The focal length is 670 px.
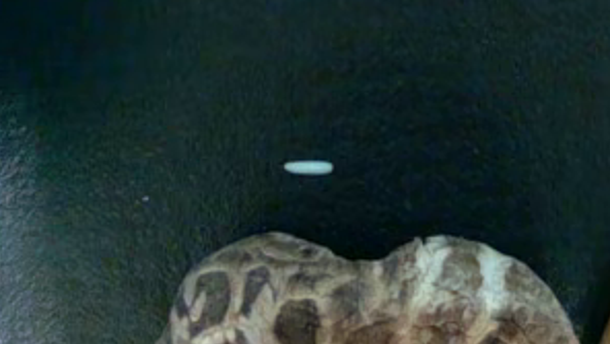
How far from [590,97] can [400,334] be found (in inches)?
1.75

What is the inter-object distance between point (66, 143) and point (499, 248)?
2.66 inches

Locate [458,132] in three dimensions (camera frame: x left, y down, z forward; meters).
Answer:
(-0.023, -0.006, 0.097)

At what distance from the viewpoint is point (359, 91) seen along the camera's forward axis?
0.099 m

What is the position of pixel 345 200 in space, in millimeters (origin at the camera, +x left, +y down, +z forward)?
(-6, 4, 102)

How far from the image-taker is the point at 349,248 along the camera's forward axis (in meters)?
0.103

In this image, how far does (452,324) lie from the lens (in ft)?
0.267

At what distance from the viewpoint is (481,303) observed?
3.23 inches

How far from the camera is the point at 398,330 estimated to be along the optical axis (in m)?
0.082

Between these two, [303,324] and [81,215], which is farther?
[81,215]

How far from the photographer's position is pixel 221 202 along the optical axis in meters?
0.105

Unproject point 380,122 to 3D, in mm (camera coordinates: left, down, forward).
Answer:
(-11, -7, 99)

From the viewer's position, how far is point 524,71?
0.094 m

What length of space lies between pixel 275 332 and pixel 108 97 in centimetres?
4.5

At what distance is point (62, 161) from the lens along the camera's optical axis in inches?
4.25

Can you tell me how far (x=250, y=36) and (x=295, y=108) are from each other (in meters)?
0.012

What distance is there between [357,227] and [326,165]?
0.011m

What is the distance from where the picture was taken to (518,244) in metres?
0.099
